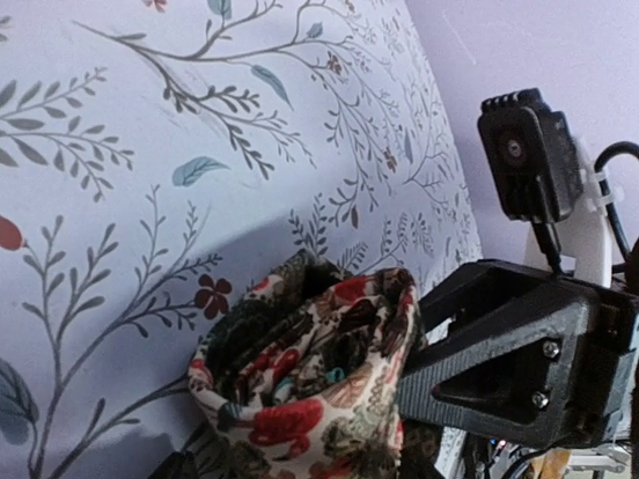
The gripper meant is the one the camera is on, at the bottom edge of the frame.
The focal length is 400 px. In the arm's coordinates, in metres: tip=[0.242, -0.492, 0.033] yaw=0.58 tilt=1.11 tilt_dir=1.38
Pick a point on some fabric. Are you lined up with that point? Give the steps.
Fabric: pixel (294, 375)
Spot straight below the gripper: (296, 471)
Error right in the picture ≈ 0.002 m
Error up in the picture ≈ 0.026 m
Picture right, in the arm's axes = (cos(yaw), sin(yaw)) = (cos(0.58), sin(0.58)) = (0.836, 0.548)
Picture up, in the arm's axes = (-sin(yaw), cos(yaw)) = (-0.548, 0.836)
Move = error right × picture right + error up × picture up = 0.002 × (0.836, 0.548) + 0.026 × (-0.548, 0.836) = (-0.013, 0.023) m
Goal = tip + move = (0.242, -0.492) + (-0.013, 0.023) = (0.229, -0.469) m
Distance to move = √((-0.013)² + 0.023²) = 0.026 m
Lined up (within 0.02 m)? 0.026 ≥ 0.02, so no
